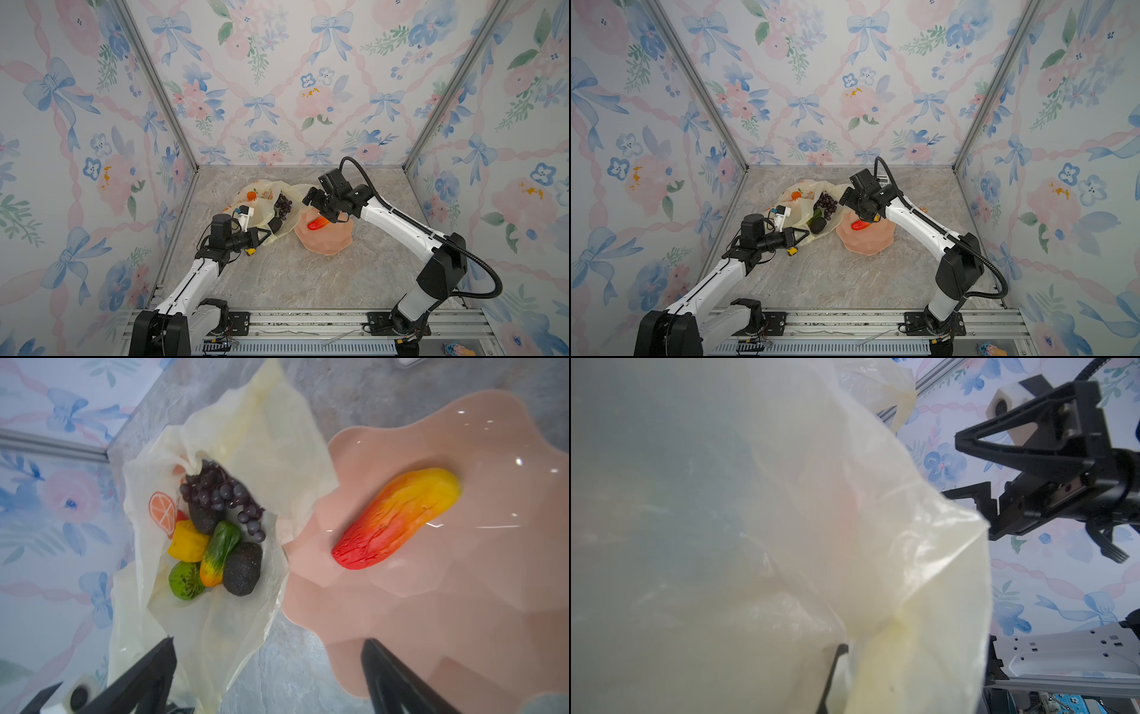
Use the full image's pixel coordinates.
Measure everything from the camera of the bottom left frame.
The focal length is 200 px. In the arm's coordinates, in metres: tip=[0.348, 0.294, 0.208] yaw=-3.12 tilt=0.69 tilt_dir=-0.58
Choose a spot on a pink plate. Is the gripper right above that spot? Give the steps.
Pink plate: pixel (461, 604)
Spot straight below the gripper: (349, 566)
Offset right in the image ≈ 0.103 m
Offset up in the image ≈ -0.020 m
Image right, in the arm's axes = (cos(yaw), sin(yaw)) = (cos(-3.12), sin(-3.12)) = (-1.000, -0.022)
Image up, in the arm's axes = (-sin(yaw), cos(yaw)) = (0.022, -1.000)
Move = offset right · image right + offset up · image up = 0.103 · (-1.000, -0.022) + (-0.020) · (0.022, -1.000) = (-0.103, 0.018) m
Target = tip + move = (0.348, 0.294) + (-0.103, 0.018) = (0.245, 0.312) m
Distance to move = √((-0.103)² + 0.018²) = 0.105 m
Lined up (within 0.02 m)? 0.105 ≥ 0.02, so no
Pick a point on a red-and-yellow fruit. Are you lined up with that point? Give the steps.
Red-and-yellow fruit: pixel (397, 518)
Spot straight below the gripper: (349, 566)
Offset right in the image ≈ 0.047 m
Offset up in the image ≈ 0.056 m
Image right, in the arm's axes = (cos(yaw), sin(yaw)) = (cos(-3.12), sin(-3.12)) = (-1.000, -0.022)
Image up, in the arm's axes = (-sin(yaw), cos(yaw)) = (0.022, -1.000)
Move = offset right · image right + offset up · image up = 0.047 · (-1.000, -0.022) + 0.056 · (0.022, -1.000) = (-0.046, -0.057) m
Target = tip + move = (0.348, 0.294) + (-0.046, -0.057) = (0.302, 0.237) m
Distance to move = √((-0.046)² + (-0.057)²) = 0.073 m
Lined up (within 0.02 m)? 0.073 ≥ 0.02, so no
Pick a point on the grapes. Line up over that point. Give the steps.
Grapes: pixel (224, 493)
Spot straight below the gripper: (349, 566)
Offset right in the image ≈ -0.150 m
Offset up in the image ≈ 0.087 m
Image right, in the arm's axes = (cos(yaw), sin(yaw)) = (cos(-3.12), sin(-3.12)) = (-1.000, -0.022)
Image up, in the arm's axes = (-sin(yaw), cos(yaw)) = (0.022, -1.000)
Move = offset right · image right + offset up · image up = -0.150 · (-1.000, -0.022) + 0.087 · (0.022, -1.000) = (0.152, -0.084) m
Target = tip + move = (0.348, 0.294) + (0.152, -0.084) = (0.500, 0.210) m
Distance to move = √(0.152² + (-0.084)²) = 0.174 m
Lined up before moving (within 0.02 m)? 0.174 ≥ 0.02, so no
